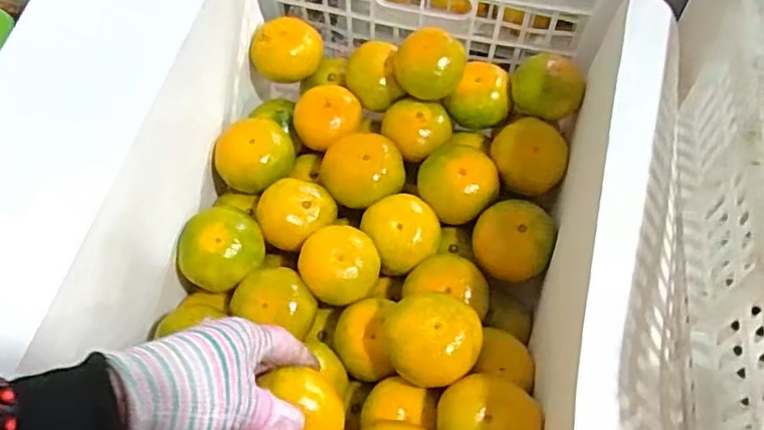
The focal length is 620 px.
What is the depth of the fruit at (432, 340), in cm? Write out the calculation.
Edge pixels: (383, 340), (482, 340)
Actual size ≈ 7.1 cm
Apparent size = 482 - 383 = 99 px
Distance from the camera = focal length * actual size / apparent size = 620 * 7.1 / 99 = 44.5 cm
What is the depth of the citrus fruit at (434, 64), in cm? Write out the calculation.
Edge pixels: (392, 63), (466, 62)
Actual size ≈ 6.7 cm
Apparent size = sqrt((466 - 392)^2 + (63 - 62)^2) = 74 px
Distance from the camera = focal length * actual size / apparent size = 620 * 6.7 / 74 = 56.1 cm
